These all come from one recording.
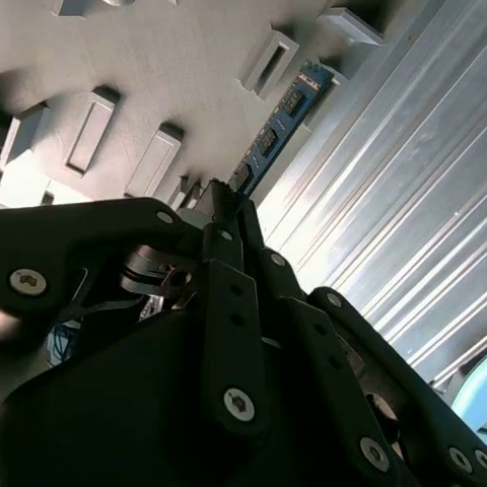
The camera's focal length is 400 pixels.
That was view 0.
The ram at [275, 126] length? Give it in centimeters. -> roughly 5.4 centimeters
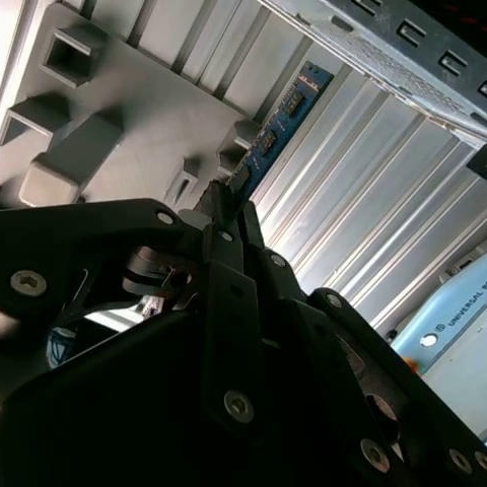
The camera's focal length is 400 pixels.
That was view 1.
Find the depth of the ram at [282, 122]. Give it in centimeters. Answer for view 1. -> roughly 15.1 centimeters
